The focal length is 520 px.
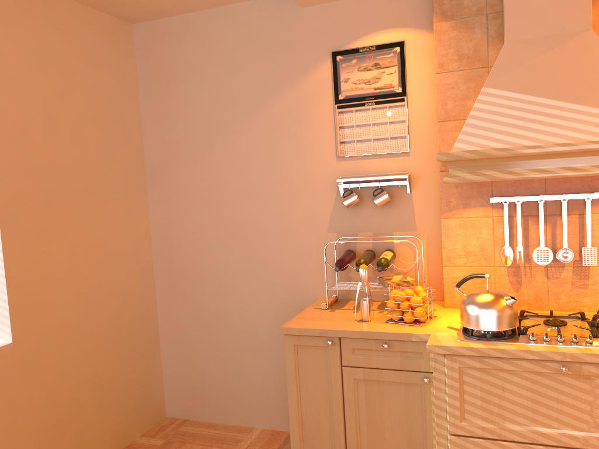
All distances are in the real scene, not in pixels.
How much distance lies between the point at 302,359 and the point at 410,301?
0.61 meters

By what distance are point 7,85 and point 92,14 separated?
819 mm

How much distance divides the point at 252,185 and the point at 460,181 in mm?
1458

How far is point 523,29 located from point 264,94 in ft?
4.89

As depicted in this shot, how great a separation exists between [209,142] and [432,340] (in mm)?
1890

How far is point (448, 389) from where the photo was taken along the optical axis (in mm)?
2185

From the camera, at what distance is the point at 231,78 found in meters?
3.22

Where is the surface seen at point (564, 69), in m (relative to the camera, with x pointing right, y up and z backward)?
(1.10, 0.64, -2.15)

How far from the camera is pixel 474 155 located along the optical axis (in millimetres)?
2104

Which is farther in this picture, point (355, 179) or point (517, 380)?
point (355, 179)

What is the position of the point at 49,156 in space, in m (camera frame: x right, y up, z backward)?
(-1.33, 0.36, -2.77)

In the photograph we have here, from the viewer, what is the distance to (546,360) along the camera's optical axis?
204 cm

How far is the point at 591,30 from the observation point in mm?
2175

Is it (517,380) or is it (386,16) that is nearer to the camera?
(517,380)

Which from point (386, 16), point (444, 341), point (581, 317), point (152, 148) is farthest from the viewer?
point (152, 148)

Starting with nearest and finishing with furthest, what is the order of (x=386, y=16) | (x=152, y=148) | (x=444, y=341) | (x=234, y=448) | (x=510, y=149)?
(x=510, y=149) < (x=444, y=341) < (x=386, y=16) < (x=234, y=448) < (x=152, y=148)

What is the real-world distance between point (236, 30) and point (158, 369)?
231 centimetres

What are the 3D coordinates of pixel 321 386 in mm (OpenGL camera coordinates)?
(109, -801, -2569)

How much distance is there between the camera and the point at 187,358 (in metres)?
3.55

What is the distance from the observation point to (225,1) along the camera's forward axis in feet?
10.2

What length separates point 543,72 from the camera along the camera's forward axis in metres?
2.18

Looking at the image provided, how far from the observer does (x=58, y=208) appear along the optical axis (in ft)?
9.24

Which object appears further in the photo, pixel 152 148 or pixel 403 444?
pixel 152 148
